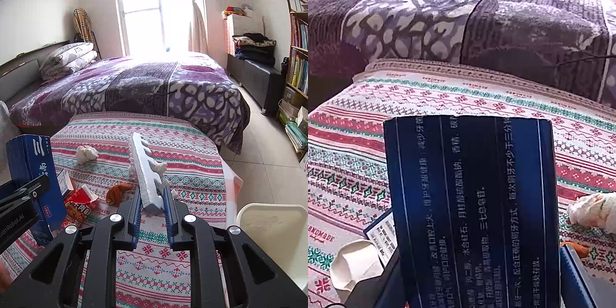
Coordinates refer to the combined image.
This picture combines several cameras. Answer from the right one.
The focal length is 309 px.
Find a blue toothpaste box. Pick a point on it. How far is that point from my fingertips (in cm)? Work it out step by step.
Where the fingertips would meet: pixel (484, 256), depth ≈ 13.1 cm
Blue toothpaste box: pixel (476, 261), depth ≈ 10.0 cm
Ahead = object depth − fingertip depth = 10.0 − 13.1 = -3.1 cm
Right of the fingertips ≈ -0.3 cm
Down from the fingertips ≈ -0.7 cm
Straight-line distance = √(ahead² + right² + down²) = √((-3.1)² + (-0.3)² + (-0.7)²) = 3.2 cm
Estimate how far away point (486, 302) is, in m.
0.101
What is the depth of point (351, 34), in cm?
56.9
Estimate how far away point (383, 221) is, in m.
0.269
